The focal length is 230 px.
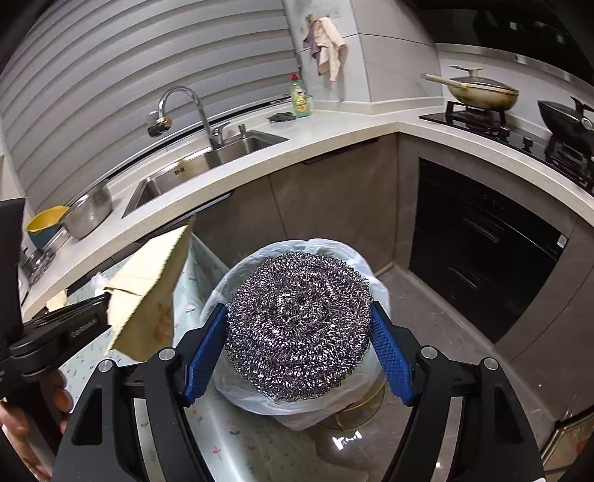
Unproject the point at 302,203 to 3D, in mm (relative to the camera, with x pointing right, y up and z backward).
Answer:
(16, 115, -707)

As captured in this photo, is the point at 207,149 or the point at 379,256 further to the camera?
the point at 379,256

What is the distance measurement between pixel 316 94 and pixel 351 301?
121.6 centimetres

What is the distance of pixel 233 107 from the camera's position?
38.80 inches

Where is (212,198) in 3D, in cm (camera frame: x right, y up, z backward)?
(-21.3, 10.7, -55.4)

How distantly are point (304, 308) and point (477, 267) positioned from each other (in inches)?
33.63

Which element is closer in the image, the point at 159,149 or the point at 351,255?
the point at 351,255

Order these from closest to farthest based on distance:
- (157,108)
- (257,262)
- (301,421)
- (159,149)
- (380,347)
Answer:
1. (380,347)
2. (301,421)
3. (257,262)
4. (157,108)
5. (159,149)

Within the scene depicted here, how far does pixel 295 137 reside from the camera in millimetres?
690

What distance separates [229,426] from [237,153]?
0.973 metres

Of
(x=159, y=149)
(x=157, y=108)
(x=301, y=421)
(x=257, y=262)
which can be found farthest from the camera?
(x=159, y=149)

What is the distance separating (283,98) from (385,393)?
146.5 cm

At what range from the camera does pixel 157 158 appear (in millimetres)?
888

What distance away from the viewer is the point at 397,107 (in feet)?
2.640

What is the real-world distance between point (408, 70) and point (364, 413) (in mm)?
1451

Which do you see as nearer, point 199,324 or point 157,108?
point 199,324

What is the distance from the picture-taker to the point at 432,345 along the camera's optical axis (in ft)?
2.681

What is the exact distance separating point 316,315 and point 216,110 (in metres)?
1.155

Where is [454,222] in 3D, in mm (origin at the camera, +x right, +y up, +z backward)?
(560, 69, -688)

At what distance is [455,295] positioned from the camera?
2.677ft

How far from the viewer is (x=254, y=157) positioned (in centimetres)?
60.4

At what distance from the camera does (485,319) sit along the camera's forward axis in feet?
2.198

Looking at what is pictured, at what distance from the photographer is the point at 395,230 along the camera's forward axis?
101.8 centimetres
